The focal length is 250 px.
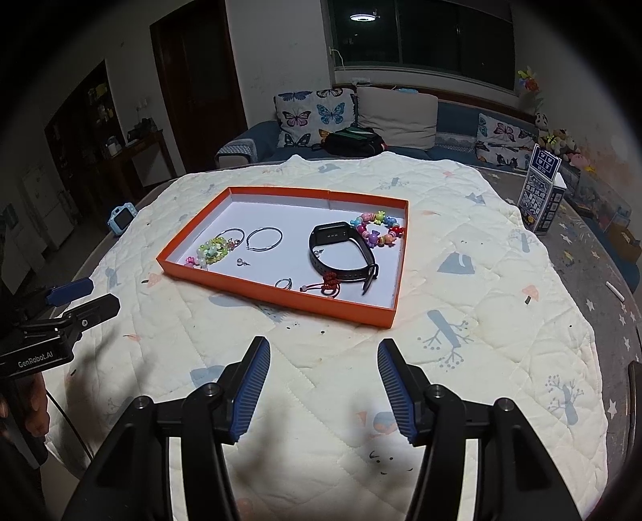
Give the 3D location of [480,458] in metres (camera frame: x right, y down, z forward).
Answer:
(0.053, 0.061, 0.052)

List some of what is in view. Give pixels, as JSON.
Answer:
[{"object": "black watch band", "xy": [341, 252]}, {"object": "small ring", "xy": [283, 283]}, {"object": "red knotted cord", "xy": [327, 282]}]

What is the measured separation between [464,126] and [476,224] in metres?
1.862

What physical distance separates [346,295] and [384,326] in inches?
2.12

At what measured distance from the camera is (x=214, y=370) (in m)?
0.200

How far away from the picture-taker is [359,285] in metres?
0.256

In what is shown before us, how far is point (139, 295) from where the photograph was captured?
0.896ft

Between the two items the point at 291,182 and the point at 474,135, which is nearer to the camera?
the point at 291,182

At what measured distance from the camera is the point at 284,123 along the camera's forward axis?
5.272ft

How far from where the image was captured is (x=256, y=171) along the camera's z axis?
20.00 inches

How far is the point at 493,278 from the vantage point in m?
0.233

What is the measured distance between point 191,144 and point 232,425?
2.810 m

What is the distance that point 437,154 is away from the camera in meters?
1.452

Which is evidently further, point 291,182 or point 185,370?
point 291,182

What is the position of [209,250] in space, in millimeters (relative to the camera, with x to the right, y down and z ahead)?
(-150, -35, 303)

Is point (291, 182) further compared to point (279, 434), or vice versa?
point (291, 182)

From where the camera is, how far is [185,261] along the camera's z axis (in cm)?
31.0

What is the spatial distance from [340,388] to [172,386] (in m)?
0.158
